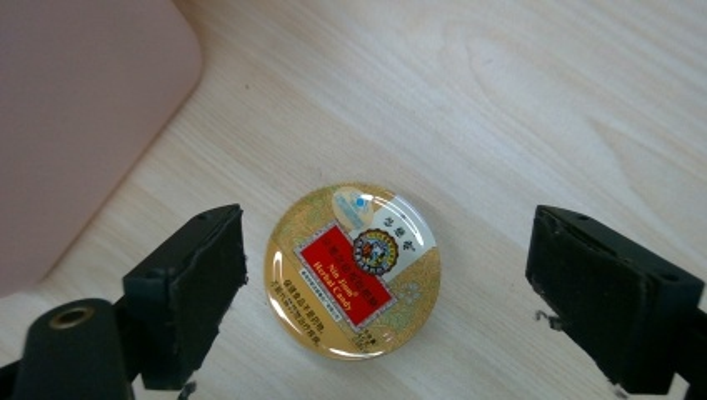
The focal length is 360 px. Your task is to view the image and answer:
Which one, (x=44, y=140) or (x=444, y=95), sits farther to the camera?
(x=444, y=95)

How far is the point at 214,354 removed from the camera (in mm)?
161

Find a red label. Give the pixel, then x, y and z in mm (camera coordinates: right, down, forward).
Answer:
(352,269), at (0, 27, 142)

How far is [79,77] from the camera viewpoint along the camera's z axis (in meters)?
0.113

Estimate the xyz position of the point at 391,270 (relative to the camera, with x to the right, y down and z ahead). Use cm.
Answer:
(1.5, 2.8, 14.2)

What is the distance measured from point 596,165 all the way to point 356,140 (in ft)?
0.373

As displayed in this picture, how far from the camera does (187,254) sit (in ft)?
0.220

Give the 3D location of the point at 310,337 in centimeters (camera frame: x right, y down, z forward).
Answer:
(-1.6, 5.3, 13.9)

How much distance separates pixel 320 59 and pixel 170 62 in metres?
0.067

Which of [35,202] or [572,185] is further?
[572,185]

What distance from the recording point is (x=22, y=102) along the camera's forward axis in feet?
0.339

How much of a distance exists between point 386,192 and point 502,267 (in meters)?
0.068

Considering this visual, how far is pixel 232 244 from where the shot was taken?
0.273ft

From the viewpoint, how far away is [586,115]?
0.172 metres

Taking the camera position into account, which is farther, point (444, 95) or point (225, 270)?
point (444, 95)

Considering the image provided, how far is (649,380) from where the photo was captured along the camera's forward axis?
0.063 metres

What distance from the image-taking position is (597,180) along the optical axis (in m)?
0.169

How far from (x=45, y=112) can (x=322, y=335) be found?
0.119m
